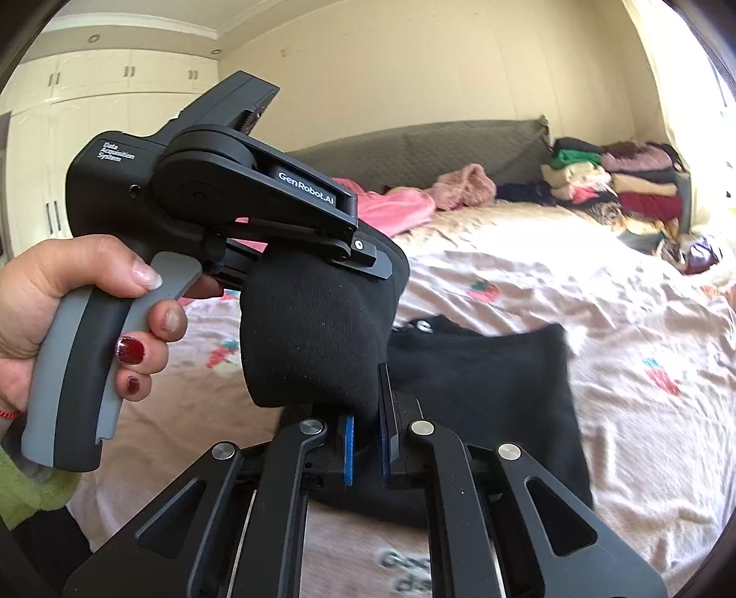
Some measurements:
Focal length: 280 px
Give me the direct distance from the surface at (539, 196) to the surface at (356, 66).
180.6 cm
Can you tell me which is farther away, the surface at (356, 66) or the surface at (141, 351)?
the surface at (356, 66)
Which of the surface at (539, 196) and the surface at (380, 534) is at the front, depth-wise?
the surface at (380, 534)
Compute the depth of the surface at (140, 182) in camera coordinates.
7.0 cm
What depth would a depth sensor at the camera report for the surface at (582, 183)?
110.6 cm
How far from the camera would you say the surface at (554, 189) is?
136.2 cm
